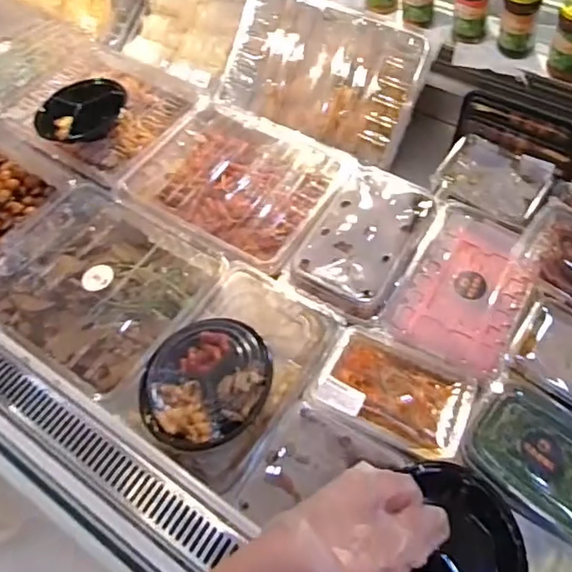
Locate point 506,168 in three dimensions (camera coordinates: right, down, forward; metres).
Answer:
(0.378, -0.199, 0.930)

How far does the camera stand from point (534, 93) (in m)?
0.93

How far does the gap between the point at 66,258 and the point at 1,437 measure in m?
0.37

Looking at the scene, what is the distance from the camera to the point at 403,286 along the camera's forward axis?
874mm

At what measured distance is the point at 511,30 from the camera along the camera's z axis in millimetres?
905

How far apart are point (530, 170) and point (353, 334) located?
1.379 feet

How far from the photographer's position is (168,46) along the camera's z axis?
121.5 cm

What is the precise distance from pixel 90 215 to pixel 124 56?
44.0 centimetres

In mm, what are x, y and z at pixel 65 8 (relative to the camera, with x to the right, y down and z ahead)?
(-540, -679, 1369)

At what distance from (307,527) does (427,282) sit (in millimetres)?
549

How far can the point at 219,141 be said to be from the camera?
1.09m

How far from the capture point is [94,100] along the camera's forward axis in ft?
3.47

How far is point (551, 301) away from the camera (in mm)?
799

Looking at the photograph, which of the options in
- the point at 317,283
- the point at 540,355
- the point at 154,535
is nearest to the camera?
the point at 154,535

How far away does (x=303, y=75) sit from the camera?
105.8cm

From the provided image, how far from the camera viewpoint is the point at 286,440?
2.511ft

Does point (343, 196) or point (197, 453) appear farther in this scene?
point (343, 196)

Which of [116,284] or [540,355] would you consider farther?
[116,284]

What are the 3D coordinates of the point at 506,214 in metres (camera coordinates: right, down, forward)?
(0.359, -0.115, 0.898)

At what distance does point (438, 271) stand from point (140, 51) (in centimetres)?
82.2

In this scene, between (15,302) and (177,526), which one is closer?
(177,526)

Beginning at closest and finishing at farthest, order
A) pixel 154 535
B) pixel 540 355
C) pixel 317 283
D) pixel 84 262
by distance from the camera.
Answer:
pixel 154 535
pixel 540 355
pixel 317 283
pixel 84 262

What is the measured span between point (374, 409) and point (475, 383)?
13.9cm
